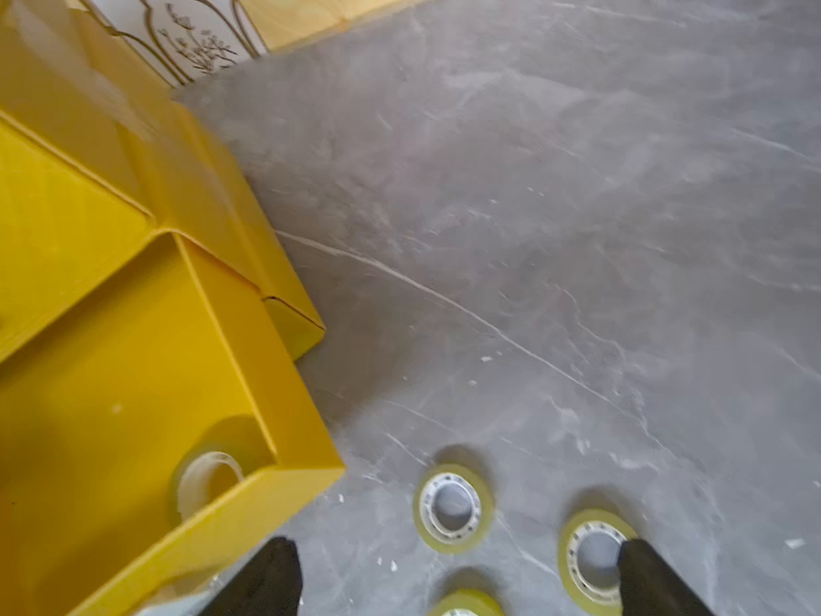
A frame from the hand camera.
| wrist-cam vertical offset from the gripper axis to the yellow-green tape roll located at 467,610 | 156 millimeters down |
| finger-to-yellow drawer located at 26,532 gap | 285 millimeters |
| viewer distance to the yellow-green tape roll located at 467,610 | 241 millimeters |
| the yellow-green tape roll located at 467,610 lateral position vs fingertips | 9 millimeters right |
